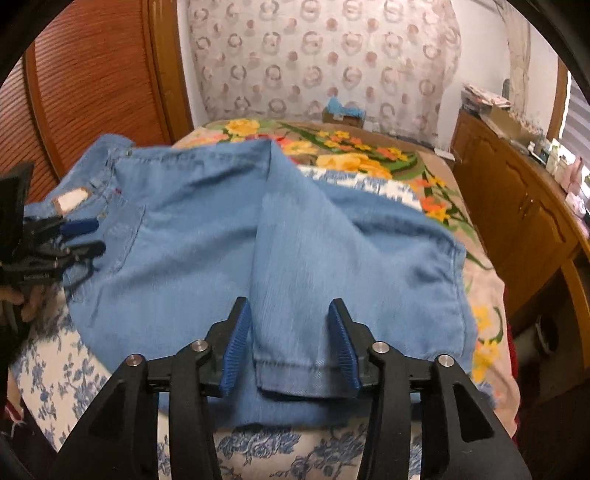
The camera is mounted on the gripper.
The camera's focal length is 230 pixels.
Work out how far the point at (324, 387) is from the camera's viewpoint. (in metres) It's 0.102 m away.
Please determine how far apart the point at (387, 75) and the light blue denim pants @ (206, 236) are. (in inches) Roughly 75.1 in in a straight line.
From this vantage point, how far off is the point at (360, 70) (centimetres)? Maybe 133.2 cm.
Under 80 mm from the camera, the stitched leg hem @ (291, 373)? no
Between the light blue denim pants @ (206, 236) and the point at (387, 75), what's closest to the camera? The light blue denim pants @ (206, 236), by the look of it.
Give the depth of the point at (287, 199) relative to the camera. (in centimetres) Looks like 18.1 cm.
